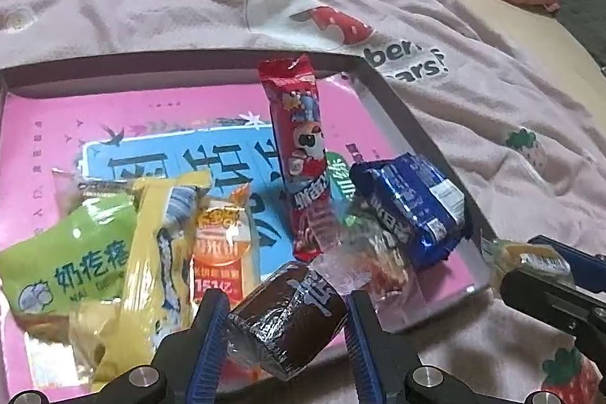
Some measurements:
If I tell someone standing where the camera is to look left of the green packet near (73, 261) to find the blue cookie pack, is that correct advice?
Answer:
No
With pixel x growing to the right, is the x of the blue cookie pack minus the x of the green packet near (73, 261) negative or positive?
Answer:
Positive
